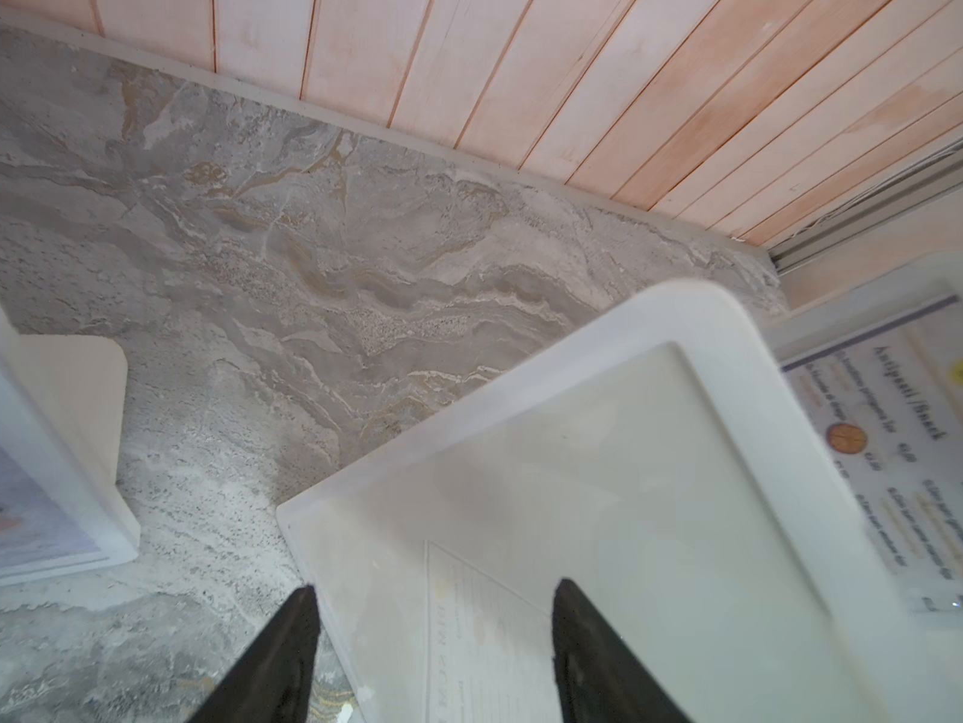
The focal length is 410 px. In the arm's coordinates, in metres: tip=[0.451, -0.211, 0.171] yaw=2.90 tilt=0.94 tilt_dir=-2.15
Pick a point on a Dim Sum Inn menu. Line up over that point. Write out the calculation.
Dim Sum Inn menu: at (908, 395)
Where the gripper would land: (338, 577)
Offset right in the picture ≈ 0.223 m
Offset up in the picture ≈ 0.069 m
Picture right, in the arm's axes = (cos(yaw), sin(yaw)) = (cos(2.90), sin(2.90)) = (-0.971, 0.239)
Picture up, in the arm's axes = (-sin(yaw), cos(yaw)) = (-0.239, -0.971)
Move = offset right × picture right + offset up × picture up = 0.223 × (-0.971, 0.239) + 0.069 × (-0.239, -0.971) = (-0.233, -0.014) m
Goal = tip + move = (0.451, -0.211) + (-0.233, -0.014) = (0.218, -0.225) m
Distance to move = √((-0.233)² + (-0.014)²) = 0.233 m
Lined up already (within 0.02 m)? 0.233 ≥ 0.02, so no
